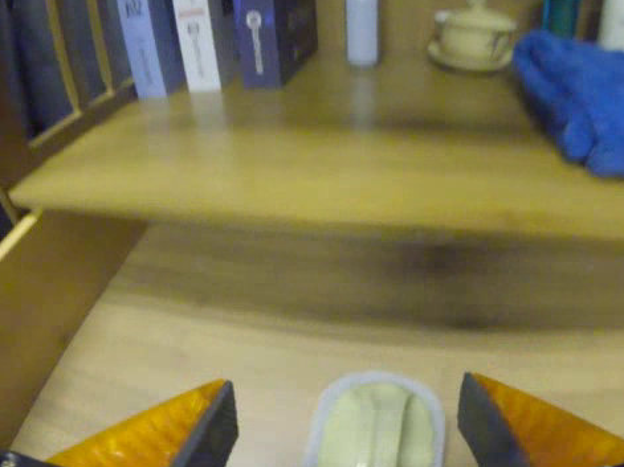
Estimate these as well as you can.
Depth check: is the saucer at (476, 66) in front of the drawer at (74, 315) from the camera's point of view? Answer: Nope
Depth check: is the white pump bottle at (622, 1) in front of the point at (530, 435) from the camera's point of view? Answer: Nope
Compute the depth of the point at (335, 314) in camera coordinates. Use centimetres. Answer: 29.3
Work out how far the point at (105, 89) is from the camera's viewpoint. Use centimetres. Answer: 33.9
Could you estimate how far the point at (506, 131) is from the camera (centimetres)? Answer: 26.0
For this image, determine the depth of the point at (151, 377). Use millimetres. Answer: 262
